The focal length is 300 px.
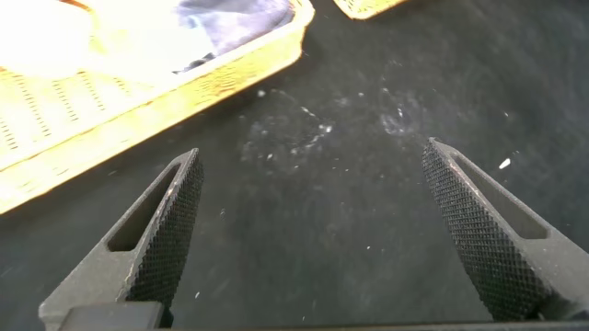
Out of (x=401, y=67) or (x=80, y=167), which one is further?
(x=401, y=67)

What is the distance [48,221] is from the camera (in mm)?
276

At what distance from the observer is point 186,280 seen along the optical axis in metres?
0.278

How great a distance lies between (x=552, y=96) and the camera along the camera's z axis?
0.429m

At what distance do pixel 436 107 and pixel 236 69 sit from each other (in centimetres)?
26.3

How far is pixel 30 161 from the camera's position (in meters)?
0.240

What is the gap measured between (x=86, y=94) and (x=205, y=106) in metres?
0.126

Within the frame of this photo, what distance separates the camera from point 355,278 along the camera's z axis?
302 mm

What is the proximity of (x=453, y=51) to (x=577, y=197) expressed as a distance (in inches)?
9.86

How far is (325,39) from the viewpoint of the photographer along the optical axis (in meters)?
0.401

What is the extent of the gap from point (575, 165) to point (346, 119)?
1.046 ft

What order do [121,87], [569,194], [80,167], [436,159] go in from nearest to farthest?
[436,159] → [80,167] → [121,87] → [569,194]

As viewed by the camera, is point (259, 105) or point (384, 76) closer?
point (259, 105)

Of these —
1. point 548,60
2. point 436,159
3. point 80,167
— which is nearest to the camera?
point 436,159

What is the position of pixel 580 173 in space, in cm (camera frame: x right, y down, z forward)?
(38.6, 1.2, 39.0)

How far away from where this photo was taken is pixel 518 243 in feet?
0.240

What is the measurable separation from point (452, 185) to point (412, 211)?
25.6 cm

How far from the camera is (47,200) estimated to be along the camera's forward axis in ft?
0.926

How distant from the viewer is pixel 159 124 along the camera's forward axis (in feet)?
1.016

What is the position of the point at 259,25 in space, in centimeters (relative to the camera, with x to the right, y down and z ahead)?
(-3.0, -14.6, 31.1)

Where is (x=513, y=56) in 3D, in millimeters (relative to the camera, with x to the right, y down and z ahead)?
(339, -163, 444)

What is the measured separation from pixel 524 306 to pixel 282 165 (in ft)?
0.889
